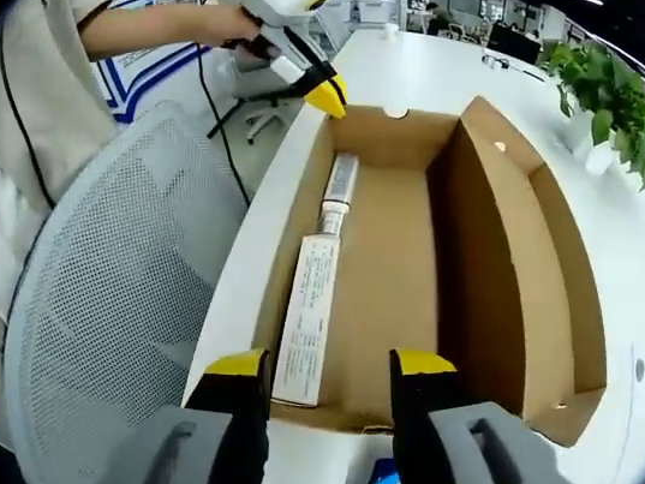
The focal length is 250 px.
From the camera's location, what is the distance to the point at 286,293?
0.571ft

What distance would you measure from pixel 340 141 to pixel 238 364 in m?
0.265

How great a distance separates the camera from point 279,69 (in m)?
0.204

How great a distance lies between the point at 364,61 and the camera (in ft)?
2.010

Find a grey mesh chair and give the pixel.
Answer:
(112, 305)

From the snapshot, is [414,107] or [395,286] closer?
[395,286]

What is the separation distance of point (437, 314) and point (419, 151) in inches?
7.48

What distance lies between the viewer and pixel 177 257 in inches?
9.14

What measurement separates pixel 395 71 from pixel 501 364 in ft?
2.294

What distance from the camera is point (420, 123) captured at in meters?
0.246

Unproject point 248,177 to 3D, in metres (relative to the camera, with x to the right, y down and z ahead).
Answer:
(-0.468, -0.406, 1.506)

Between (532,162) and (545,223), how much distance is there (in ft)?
0.300

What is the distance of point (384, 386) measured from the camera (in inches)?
6.92

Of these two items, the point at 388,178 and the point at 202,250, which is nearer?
the point at 202,250

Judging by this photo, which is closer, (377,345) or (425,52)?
(377,345)

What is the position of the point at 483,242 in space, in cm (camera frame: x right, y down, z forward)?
(12.9, 0.0, 17.4)

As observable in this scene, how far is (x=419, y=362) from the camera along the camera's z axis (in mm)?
91

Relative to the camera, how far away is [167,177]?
21.8 centimetres
